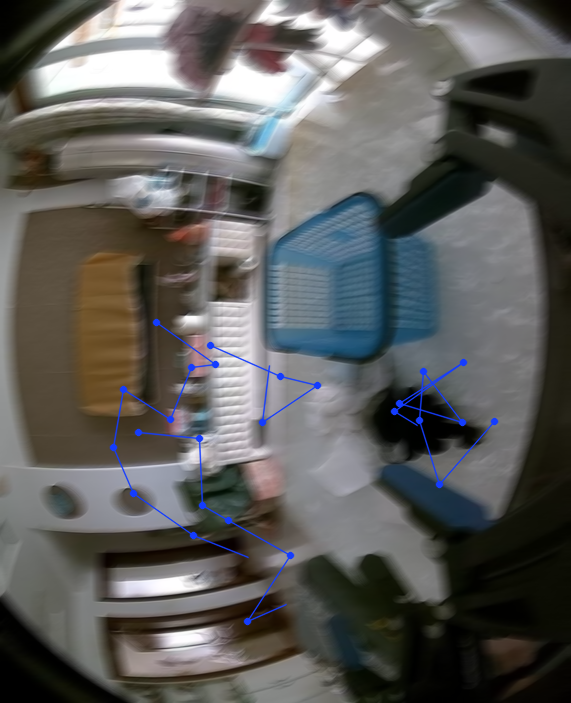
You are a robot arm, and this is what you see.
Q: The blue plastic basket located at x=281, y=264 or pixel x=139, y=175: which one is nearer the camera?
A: blue plastic basket located at x=281, y=264
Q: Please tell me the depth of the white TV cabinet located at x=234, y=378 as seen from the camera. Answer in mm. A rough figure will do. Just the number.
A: 1676
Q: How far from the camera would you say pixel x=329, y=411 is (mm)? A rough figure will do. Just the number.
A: 478
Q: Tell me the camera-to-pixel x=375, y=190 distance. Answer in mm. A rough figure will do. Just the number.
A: 372
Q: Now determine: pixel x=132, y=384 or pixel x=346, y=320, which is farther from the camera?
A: pixel x=132, y=384
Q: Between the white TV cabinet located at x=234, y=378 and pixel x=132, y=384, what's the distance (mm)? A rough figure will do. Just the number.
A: 730
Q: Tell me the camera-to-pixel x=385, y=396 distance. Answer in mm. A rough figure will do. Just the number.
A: 363
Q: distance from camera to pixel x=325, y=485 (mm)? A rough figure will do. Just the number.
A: 517
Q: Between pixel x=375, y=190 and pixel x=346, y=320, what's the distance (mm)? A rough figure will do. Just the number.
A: 229
